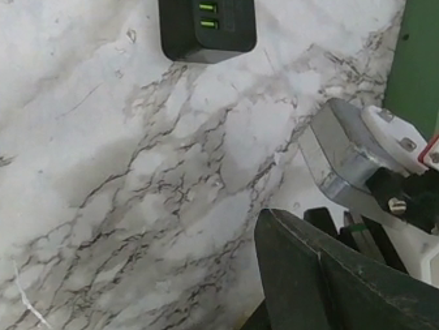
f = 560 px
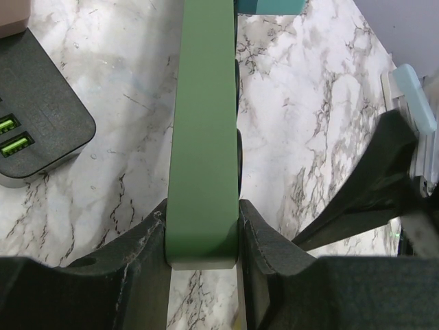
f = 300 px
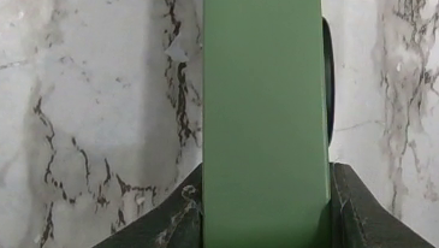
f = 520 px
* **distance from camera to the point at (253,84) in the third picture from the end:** 38.3 centimetres
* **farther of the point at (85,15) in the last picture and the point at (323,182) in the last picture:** The point at (85,15) in the last picture
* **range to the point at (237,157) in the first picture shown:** 37.0 centimetres
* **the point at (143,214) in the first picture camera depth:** 32.0 centimetres
